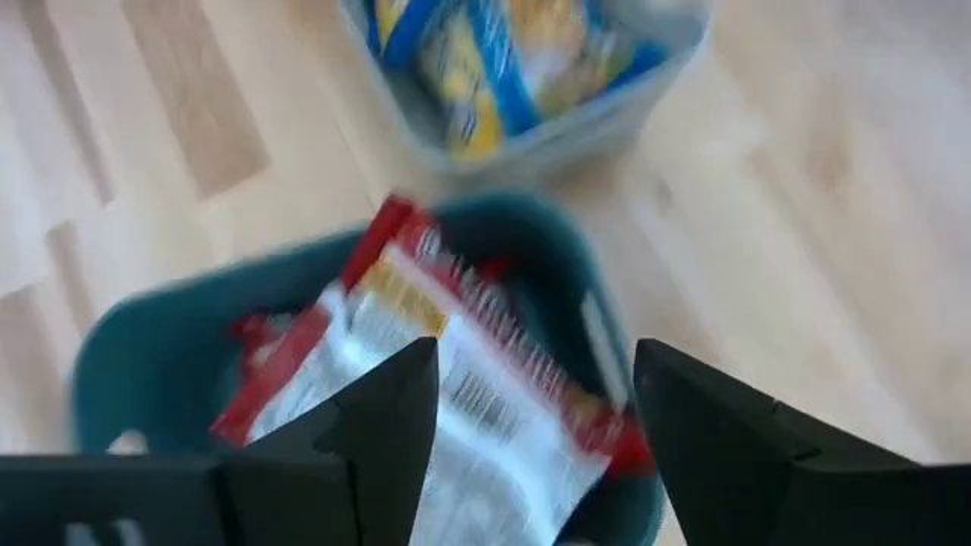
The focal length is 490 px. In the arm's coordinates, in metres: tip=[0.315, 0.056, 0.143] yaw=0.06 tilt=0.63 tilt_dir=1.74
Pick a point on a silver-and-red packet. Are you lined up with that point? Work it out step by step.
Silver-and-red packet: pixel (457, 401)
Where the gripper would land if lowered straight down: (533, 378)
Gap right in the picture ≈ -0.027 m
Gap up in the picture ≈ -0.008 m
Picture right, in the arm's axes = (cos(yaw), sin(yaw)) = (cos(0.06), sin(0.06)) = (0.998, 0.060)
Picture up, in the arm's axes = (-sin(yaw), cos(yaw)) = (-0.060, 0.998)
Move = gap right · picture right + gap up · picture up = -0.027 · (0.998, 0.060) + (-0.008) · (-0.060, 0.998) = (-0.026, -0.010) m
Target = tip + move = (0.315, 0.056) + (-0.026, -0.010) = (0.289, 0.046) m
Length of the move = √((-0.026)² + (-0.010)²) = 0.028 m
Lined up (within 0.02 m)? 0.028 ≥ 0.02, so no
